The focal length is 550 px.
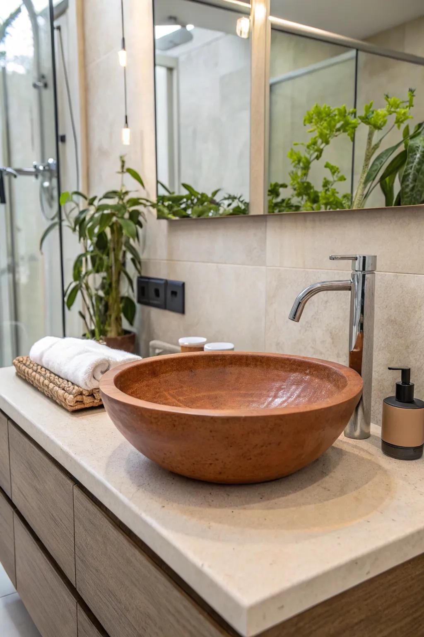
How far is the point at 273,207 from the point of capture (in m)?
1.26

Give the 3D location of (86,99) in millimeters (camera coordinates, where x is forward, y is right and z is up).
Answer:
(2129, -486, 844)

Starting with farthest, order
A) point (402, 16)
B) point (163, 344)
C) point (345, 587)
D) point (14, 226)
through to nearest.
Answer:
point (14, 226)
point (163, 344)
point (402, 16)
point (345, 587)

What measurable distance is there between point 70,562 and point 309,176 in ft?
2.82

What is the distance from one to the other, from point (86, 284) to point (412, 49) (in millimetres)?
1207

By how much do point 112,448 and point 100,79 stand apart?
1.56 metres

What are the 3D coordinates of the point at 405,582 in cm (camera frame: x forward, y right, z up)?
(66, 23, -32)

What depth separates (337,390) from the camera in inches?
34.1

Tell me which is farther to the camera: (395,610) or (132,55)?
(132,55)

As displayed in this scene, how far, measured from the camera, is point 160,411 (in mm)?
683

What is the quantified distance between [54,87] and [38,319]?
808 mm

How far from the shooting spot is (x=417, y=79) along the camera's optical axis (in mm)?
922

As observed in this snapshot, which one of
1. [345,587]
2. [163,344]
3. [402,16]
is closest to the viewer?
[345,587]

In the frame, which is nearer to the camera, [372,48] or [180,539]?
[180,539]

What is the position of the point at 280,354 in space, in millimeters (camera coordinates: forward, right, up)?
(1016, 127, -67)

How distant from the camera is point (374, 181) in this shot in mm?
1018

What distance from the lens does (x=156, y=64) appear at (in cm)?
164

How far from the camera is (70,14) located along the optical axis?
210 centimetres

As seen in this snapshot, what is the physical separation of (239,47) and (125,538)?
3.70ft

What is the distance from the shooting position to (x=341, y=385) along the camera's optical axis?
2.81ft

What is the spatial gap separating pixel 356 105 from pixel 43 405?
85cm

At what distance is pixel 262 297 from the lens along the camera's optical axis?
52.6 inches
